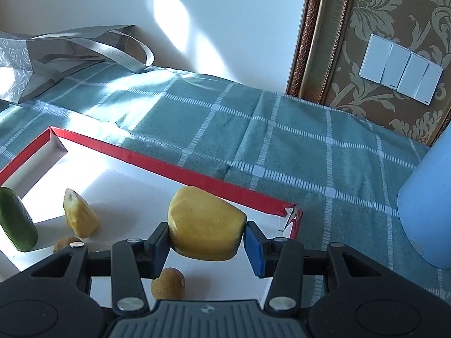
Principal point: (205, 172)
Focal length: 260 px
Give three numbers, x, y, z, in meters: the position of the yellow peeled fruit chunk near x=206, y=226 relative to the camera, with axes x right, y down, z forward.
(0.000, 0.031, 0.128)
